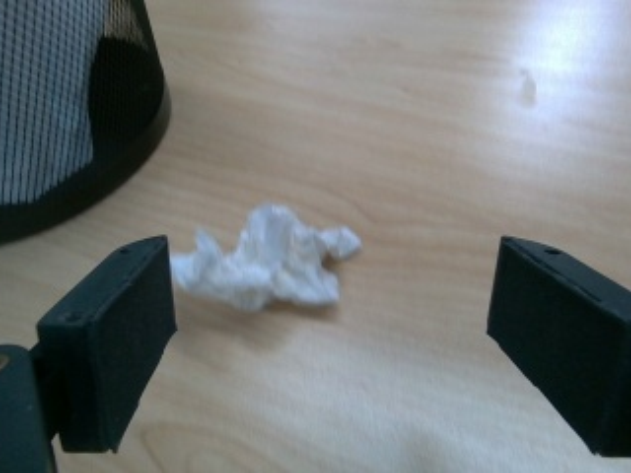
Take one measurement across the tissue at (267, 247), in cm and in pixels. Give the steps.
Physical span ~ 4.2 cm
Edge pixels: (247, 310), (282, 205)
Span in the image = sqrt((282 - 247)**2 + (310 - 205)**2) = 111 px
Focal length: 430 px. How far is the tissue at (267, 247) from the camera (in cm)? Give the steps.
Depth = focal length * physical span / span in the image = 430 * 4.2 / 111 = 16.3 cm
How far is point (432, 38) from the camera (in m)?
0.292
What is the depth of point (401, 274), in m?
0.175
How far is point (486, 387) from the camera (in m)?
0.143
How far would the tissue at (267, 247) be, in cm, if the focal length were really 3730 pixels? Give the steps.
Depth = focal length * physical span / span in the image = 3730 * 4.2 / 111 = 141.1 cm
